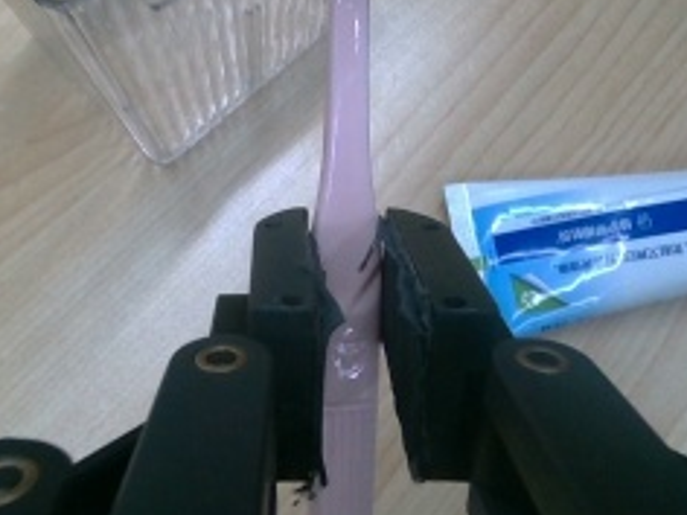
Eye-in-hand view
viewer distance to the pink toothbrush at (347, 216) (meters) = 0.102
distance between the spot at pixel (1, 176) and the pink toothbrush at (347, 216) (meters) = 0.180
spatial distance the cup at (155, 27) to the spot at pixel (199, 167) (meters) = 0.080
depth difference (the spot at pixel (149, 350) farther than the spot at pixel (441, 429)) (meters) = 0.133
